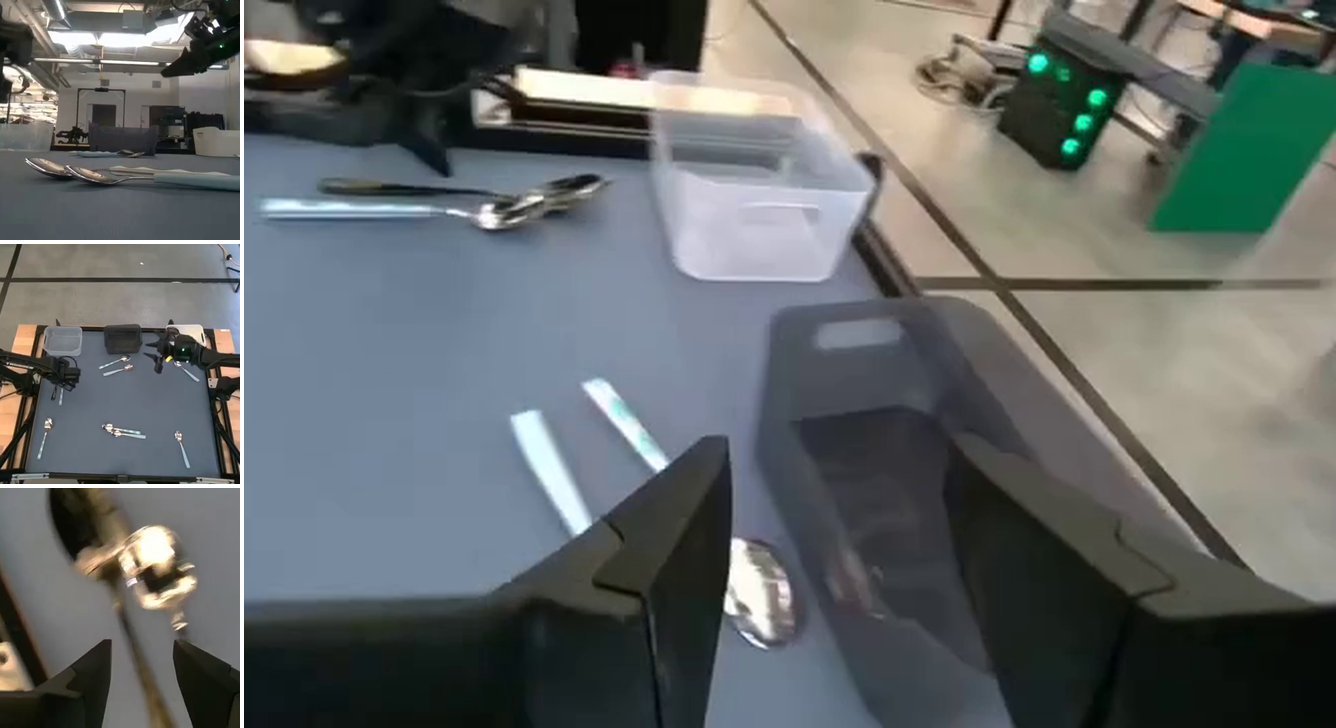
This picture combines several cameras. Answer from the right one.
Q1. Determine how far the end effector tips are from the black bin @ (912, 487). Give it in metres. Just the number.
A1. 0.281

